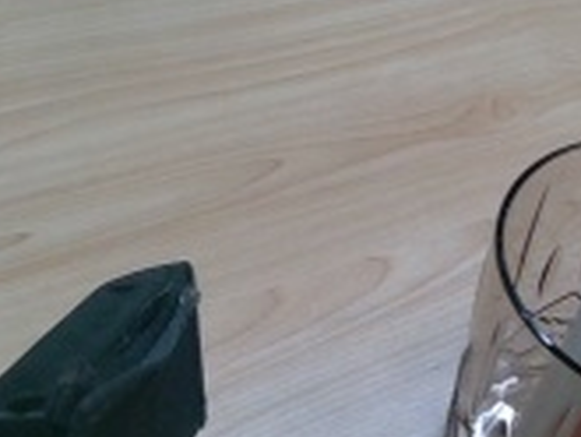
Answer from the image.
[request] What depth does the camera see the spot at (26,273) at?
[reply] Around 28.2 cm.
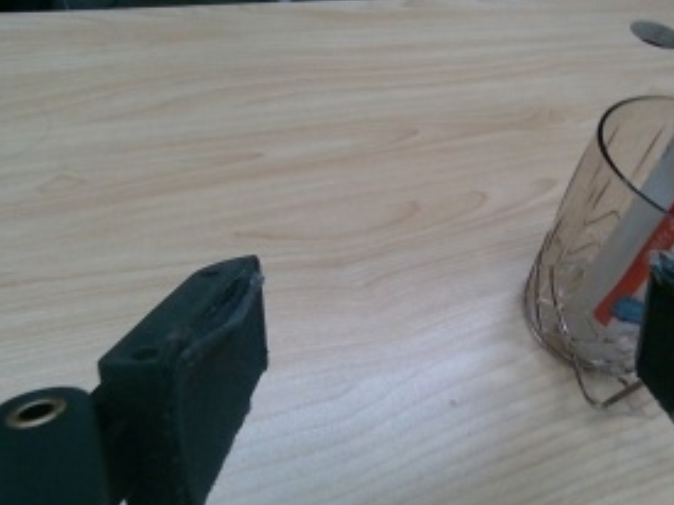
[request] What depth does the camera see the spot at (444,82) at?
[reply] Around 37.4 cm.
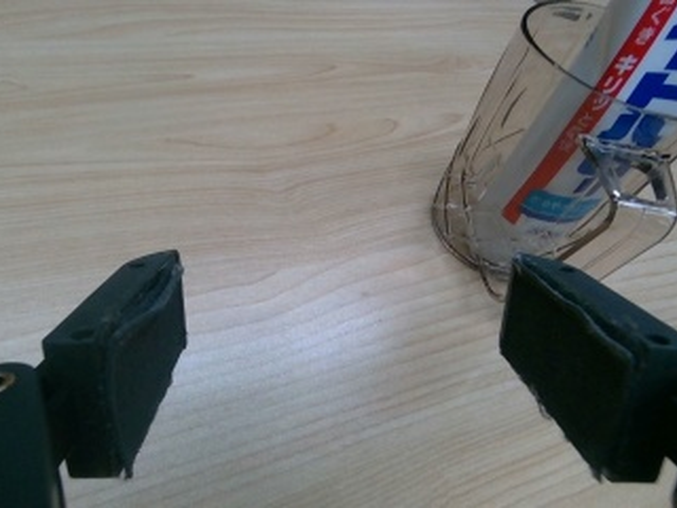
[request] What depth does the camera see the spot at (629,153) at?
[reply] Around 16.2 cm.
